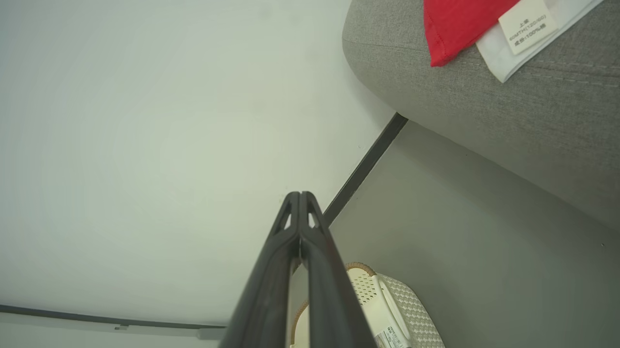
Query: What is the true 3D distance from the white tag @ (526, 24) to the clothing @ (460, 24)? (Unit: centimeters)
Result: approx. 4.7 centimetres
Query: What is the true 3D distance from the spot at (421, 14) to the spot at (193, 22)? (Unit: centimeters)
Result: approx. 39.5 centimetres
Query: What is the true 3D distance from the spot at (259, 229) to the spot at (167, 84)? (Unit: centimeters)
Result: approx. 45.0 centimetres
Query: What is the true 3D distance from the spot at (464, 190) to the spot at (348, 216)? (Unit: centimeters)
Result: approx. 34.1 centimetres
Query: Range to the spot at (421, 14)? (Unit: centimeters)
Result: approx. 22.9 centimetres
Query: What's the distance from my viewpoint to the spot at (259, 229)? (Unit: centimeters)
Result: approx. 75.0 centimetres
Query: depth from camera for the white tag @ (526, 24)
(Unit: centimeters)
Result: approx. 14.1 centimetres
